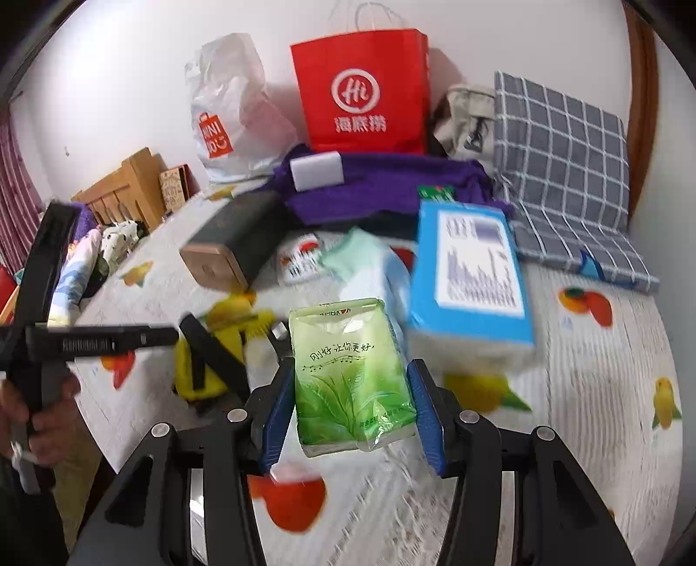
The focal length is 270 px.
In camera coordinates, the grey checked cushion at <566, 166> has a depth of 273 mm.
Straight-line distance, the green tissue pack at <344, 348> to the white Miniso bag at <231, 109>: 488 mm.
The depth at the red paper bag at <361, 87> is 356 mm.
The camera sees the blue tissue pack at <470, 279> at a depth of 179 mm.
A straight line from the blue tissue pack at <470, 279> to the red paper bag at <361, 87> would be 392 mm long.
The segment joining pixel <394, 116> and the grey checked cushion at <566, 166> has a length of 294 mm.
Of the green tissue pack at <344, 348> and pixel <351, 105>, the more distant from the viewpoint is pixel <351, 105>.
